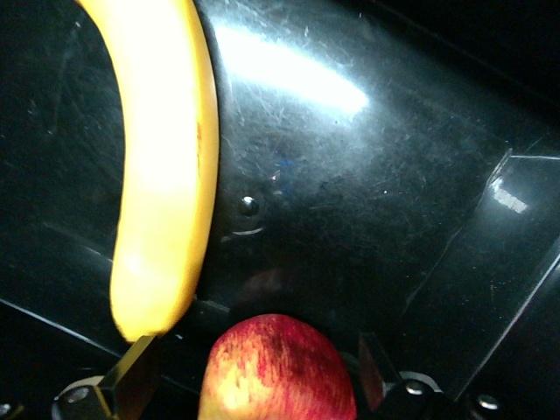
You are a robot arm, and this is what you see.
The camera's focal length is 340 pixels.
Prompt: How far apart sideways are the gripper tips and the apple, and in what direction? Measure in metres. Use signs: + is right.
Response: +0.007

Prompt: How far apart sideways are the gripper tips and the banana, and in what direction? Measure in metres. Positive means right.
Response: -0.036

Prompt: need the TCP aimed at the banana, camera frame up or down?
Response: up

